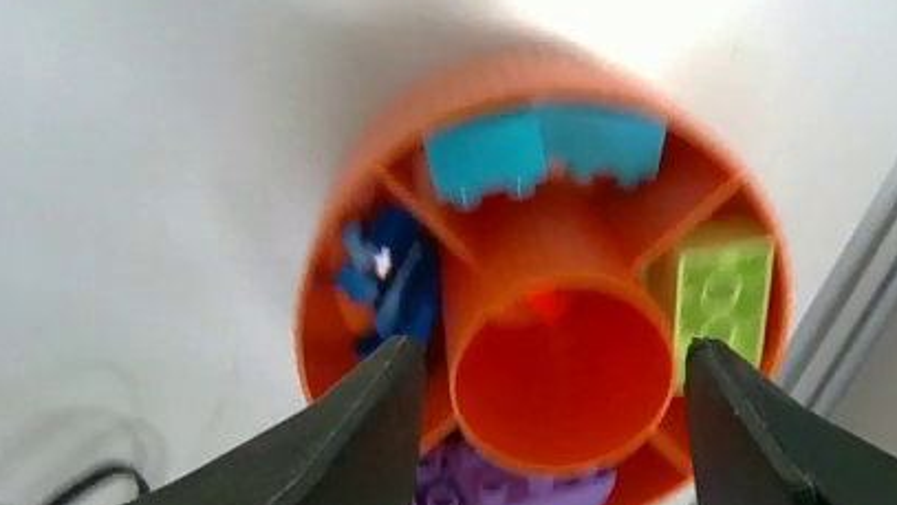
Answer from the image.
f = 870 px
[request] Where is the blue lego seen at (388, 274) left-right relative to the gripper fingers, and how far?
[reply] Left by 6 cm
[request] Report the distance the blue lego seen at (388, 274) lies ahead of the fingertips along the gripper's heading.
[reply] 11 cm
